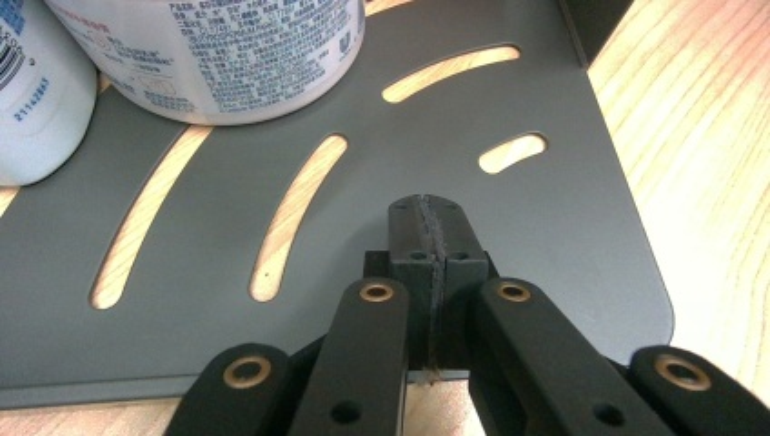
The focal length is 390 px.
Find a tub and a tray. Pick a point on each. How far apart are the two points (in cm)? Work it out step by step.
Tub: pixel (207, 55), depth ≈ 9.7 cm
Tray: pixel (565, 226), depth ≈ 11.6 cm
Offset across the image ≈ 10.7 cm
Depth offset = 11.6 - 9.7 = 1.9 cm
Total distance = √(offset across the image² + depth offset²) = √(10.7² + 1.9²) = 10.9 cm
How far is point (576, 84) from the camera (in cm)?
14.0
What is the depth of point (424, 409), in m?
0.095
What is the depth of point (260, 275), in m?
0.106
